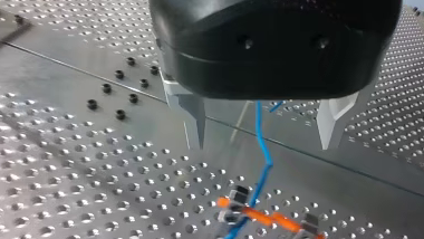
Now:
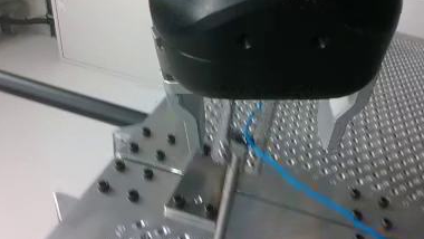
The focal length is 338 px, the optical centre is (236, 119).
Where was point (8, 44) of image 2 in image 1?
out of view
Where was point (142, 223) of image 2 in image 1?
out of view
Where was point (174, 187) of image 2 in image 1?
out of view
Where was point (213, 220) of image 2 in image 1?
out of view
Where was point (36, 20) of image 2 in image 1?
out of view
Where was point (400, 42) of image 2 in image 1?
out of view
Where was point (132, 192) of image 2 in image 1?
out of view
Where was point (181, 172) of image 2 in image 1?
out of view
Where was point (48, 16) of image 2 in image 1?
out of view
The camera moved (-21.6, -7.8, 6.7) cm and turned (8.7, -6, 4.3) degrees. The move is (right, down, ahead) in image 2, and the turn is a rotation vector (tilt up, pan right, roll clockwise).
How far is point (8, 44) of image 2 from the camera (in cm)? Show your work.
In image 1: out of view, so can't triangulate
Estimated depth ≈ 190.4 cm
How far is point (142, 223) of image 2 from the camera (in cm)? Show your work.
In image 1: out of view, so can't triangulate
Estimated depth ≈ 29.9 cm
